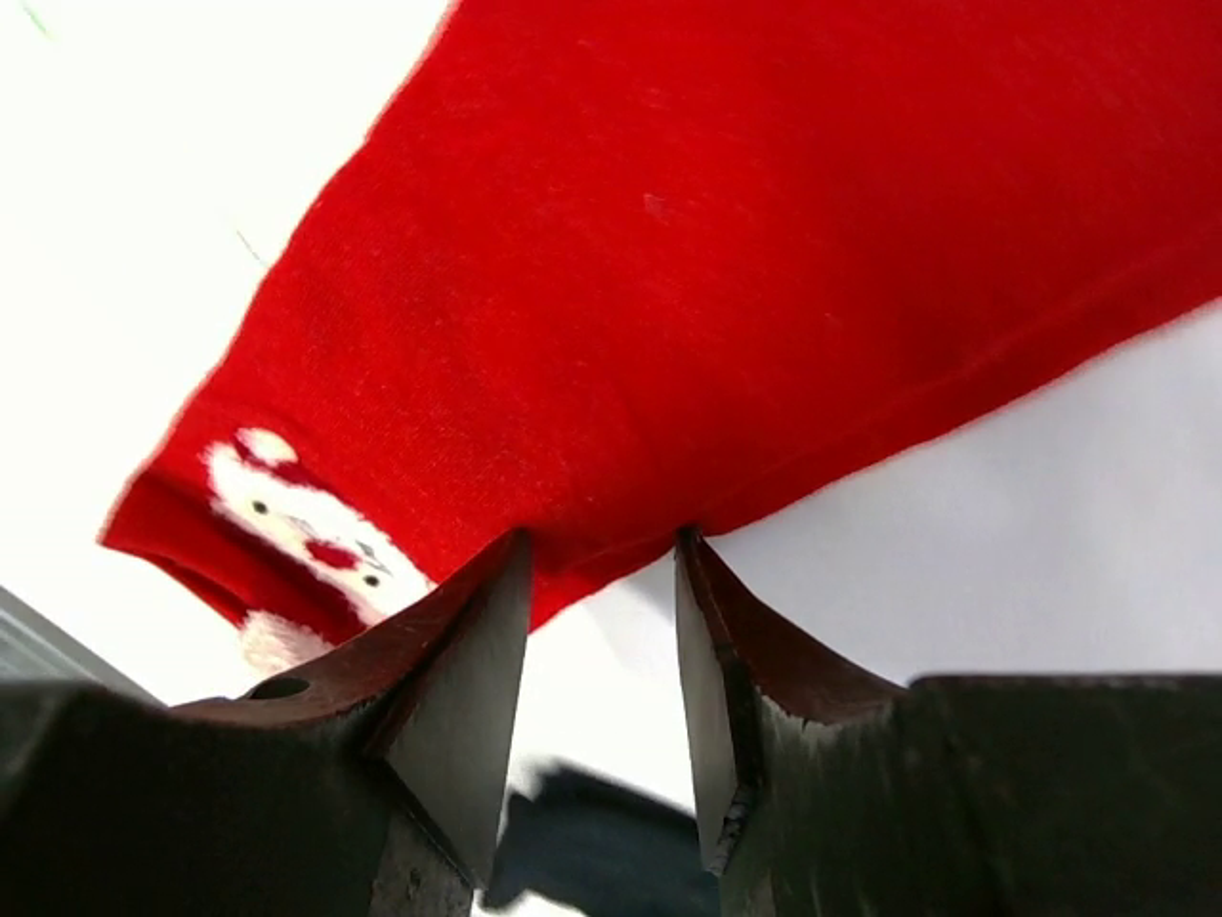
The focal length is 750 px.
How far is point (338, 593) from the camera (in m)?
0.183
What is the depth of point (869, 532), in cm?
13.4
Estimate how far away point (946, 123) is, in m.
0.089
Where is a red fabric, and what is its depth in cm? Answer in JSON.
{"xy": [655, 266], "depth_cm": 11.0}
